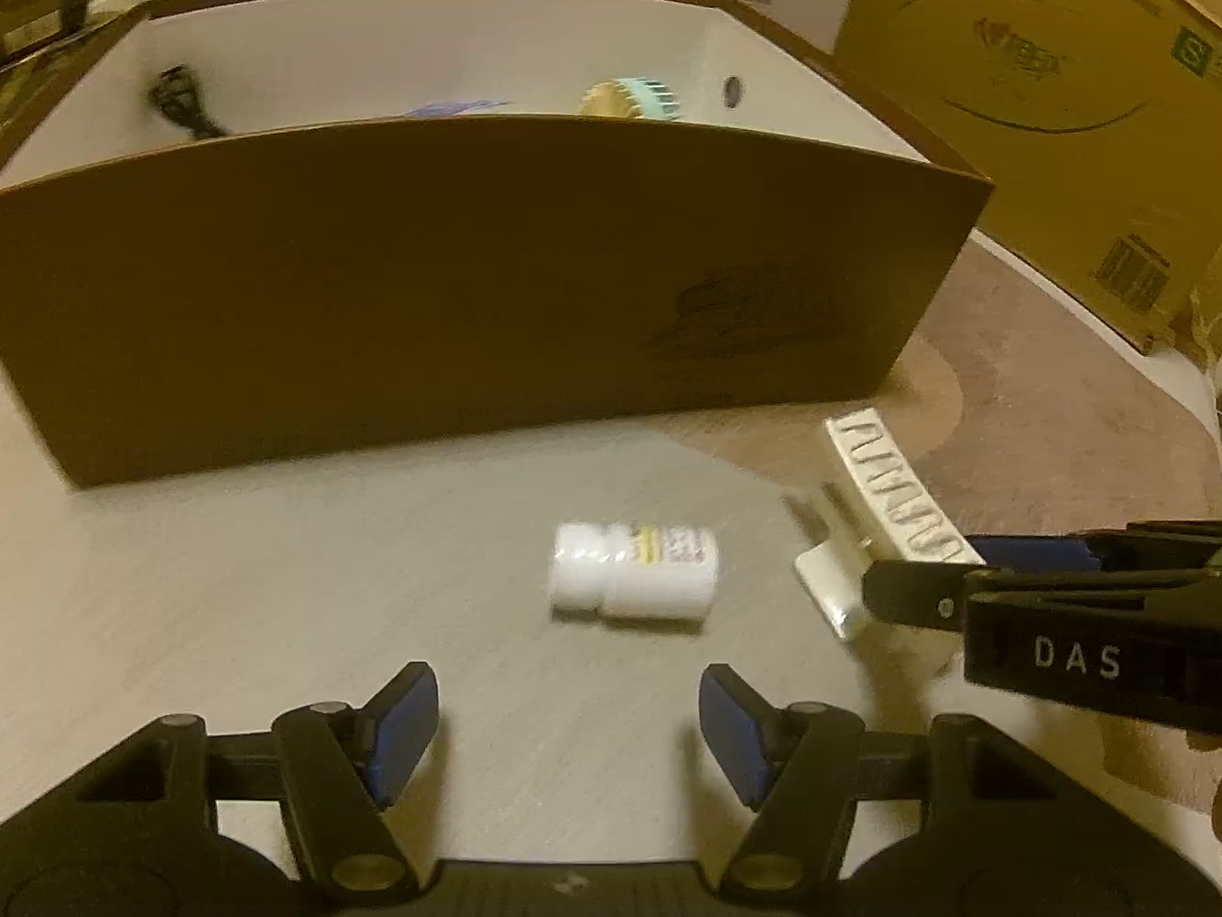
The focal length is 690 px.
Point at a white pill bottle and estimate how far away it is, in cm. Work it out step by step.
Pixel: (630, 572)
Edge pixels: (552, 566), (717, 575)
Apparent size = sqrt((717 - 552)^2 + (575 - 566)^2) = 165 px
Real size ≈ 4.7 cm
Distance = focal length * real size / apparent size = 690 * 4.7 / 165 = 19.7 cm
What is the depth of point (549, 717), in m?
0.19
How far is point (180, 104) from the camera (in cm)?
28.1
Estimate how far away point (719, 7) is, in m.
0.33
